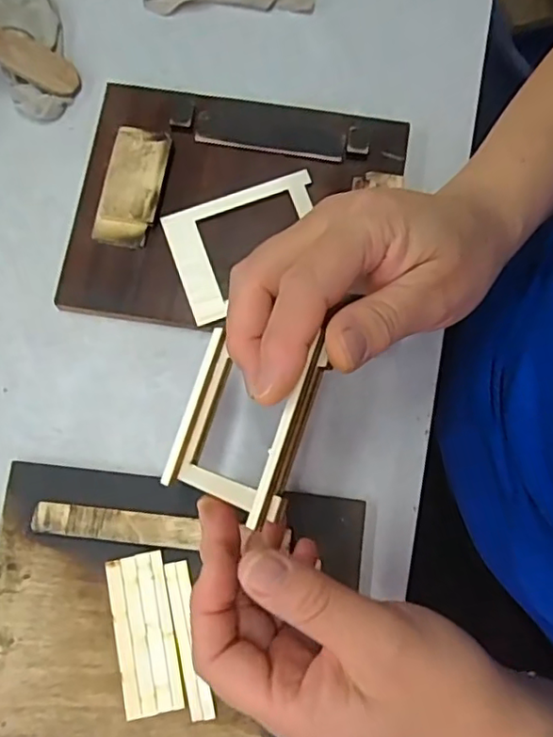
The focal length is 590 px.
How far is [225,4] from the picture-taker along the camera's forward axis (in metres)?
0.403

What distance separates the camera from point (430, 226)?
23.6cm

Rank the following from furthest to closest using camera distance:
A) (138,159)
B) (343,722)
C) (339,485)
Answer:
(138,159) → (339,485) → (343,722)

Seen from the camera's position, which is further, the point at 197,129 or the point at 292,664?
the point at 197,129

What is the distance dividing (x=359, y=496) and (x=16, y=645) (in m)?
0.198

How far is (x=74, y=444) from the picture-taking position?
33.6 centimetres

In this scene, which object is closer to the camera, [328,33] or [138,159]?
[138,159]

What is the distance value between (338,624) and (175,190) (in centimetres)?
26.4

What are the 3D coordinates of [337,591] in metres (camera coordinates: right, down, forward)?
(0.022, 0.079, 0.203)

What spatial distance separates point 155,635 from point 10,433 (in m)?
0.139

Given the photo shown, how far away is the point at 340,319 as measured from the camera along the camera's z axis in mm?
220

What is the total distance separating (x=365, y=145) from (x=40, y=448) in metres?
0.260

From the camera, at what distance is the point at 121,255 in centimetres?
35.4

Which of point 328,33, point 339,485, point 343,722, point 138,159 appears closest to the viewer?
point 343,722

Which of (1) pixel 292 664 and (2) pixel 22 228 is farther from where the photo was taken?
(2) pixel 22 228

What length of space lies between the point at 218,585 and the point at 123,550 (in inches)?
4.36

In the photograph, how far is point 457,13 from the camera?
1.320 ft

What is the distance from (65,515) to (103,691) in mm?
93

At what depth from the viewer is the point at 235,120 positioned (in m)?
0.376

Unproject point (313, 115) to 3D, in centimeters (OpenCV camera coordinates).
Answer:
(2.3, -15.4, 37.6)

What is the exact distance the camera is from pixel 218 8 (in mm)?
403

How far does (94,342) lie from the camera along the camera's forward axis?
351 millimetres

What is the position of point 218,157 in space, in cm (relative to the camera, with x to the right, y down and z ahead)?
(-3.5, -12.6, 36.9)
